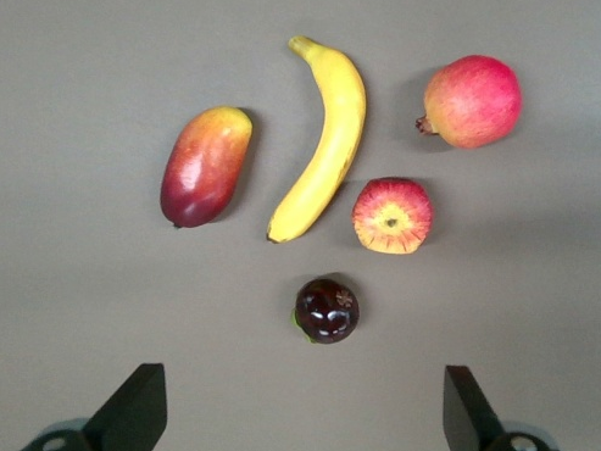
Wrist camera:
Compute the depth of the spot at pixel column 177, row 105 in camera coordinates. In inches, please.
~18.6 in
Compute the depth of the spot at pixel column 558, row 43 in camera coordinates. In inches, please.
~15.6 in
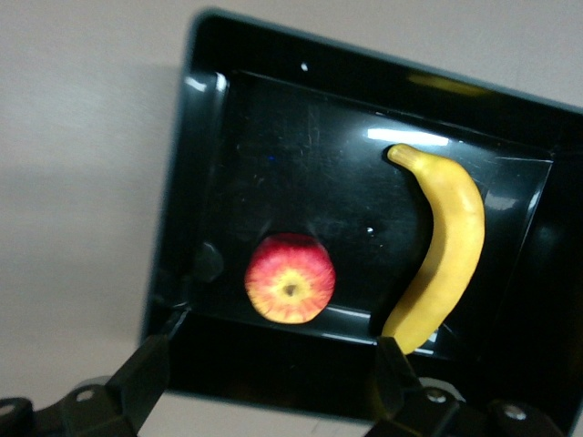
Compute the depth of the spot at pixel column 192, row 287 in camera coordinates. In inches, please.
~12.8 in
Compute the depth of the spot at pixel column 414, row 66 in camera coordinates. In inches, please.
~8.0 in
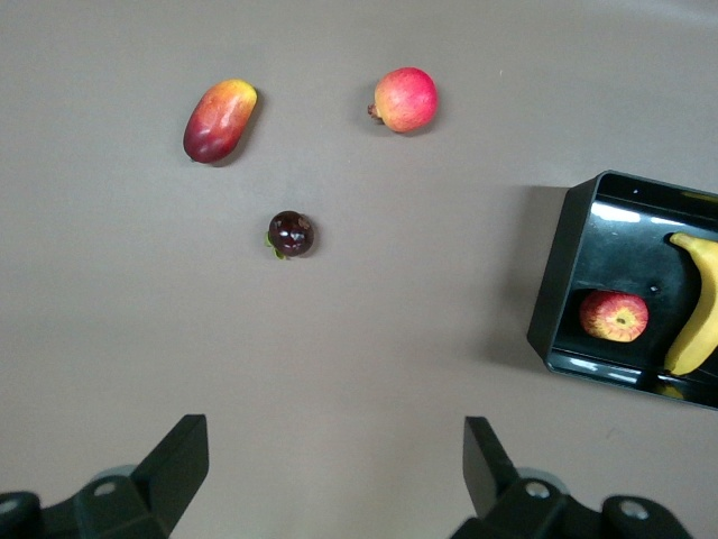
Compute the depth of the spot at pixel column 627, row 228 in camera coordinates. In inches, please.
~23.2 in
Compute the depth of the spot at pixel column 655, row 353 in camera coordinates. In inches, please.
~23.9 in
